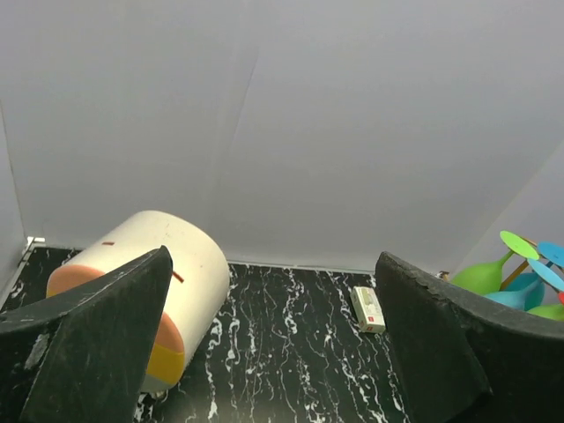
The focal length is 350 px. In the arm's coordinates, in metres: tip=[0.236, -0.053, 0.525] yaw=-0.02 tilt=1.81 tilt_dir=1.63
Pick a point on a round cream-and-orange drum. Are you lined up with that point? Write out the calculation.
Round cream-and-orange drum: at (198, 288)
Spot straight below the gripper: below the image
Error right in the image ≈ -0.028 m
Error up in the image ≈ 0.238 m
Image right, in the arm's axes = (cos(yaw), sin(yaw)) = (cos(-0.02), sin(-0.02)) = (1.000, -0.020)
Image up, in the arm's axes = (-sin(yaw), cos(yaw)) = (0.020, 1.000)
Move = error right · image right + error up · image up = -0.028 · (1.000, -0.020) + 0.238 · (0.020, 1.000) = (-0.023, 0.239) m
Target = tip + move = (0.236, -0.053) + (-0.023, 0.239) = (0.213, 0.186) m
Length of the move = √((-0.023)² + 0.239²) = 0.240 m
Lined up (within 0.02 m)? 0.240 ≥ 0.02, so no
